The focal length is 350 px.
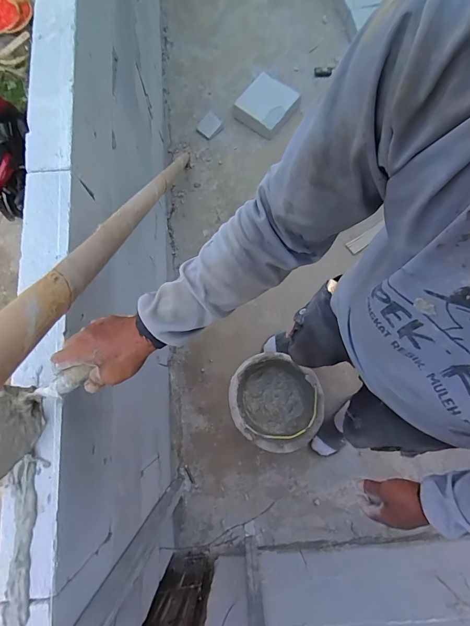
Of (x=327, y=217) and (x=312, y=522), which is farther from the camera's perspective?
(x=312, y=522)

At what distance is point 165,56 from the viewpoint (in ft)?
5.33

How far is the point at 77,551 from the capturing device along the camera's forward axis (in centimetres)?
50.4

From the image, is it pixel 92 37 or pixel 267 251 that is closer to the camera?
pixel 267 251

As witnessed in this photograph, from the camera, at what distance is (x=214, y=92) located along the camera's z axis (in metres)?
1.61

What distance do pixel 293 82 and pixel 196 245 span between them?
880 millimetres

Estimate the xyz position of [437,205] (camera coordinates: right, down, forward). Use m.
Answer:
(0.127, -0.068, 0.219)

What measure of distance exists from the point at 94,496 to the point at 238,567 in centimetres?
70.7

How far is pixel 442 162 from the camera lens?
0.20 meters

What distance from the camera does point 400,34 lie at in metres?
0.19

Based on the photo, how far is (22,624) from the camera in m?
0.43

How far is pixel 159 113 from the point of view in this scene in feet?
5.08

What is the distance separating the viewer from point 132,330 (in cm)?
39.8

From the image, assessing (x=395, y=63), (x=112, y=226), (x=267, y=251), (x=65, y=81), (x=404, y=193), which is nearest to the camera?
(x=395, y=63)

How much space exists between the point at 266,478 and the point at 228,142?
138.1 centimetres

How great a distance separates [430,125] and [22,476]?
570 millimetres

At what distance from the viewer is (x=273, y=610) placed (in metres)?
0.84

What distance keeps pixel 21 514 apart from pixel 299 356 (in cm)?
61.1

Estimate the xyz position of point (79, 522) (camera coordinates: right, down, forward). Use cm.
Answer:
(-23.4, 31.4, 52.0)

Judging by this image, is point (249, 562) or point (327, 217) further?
point (249, 562)

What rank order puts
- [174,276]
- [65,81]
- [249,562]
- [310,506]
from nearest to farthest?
[65,81], [249,562], [310,506], [174,276]

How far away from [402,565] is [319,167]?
1201 mm

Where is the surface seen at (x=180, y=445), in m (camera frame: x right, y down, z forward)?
(-0.198, 0.481, 1.257)
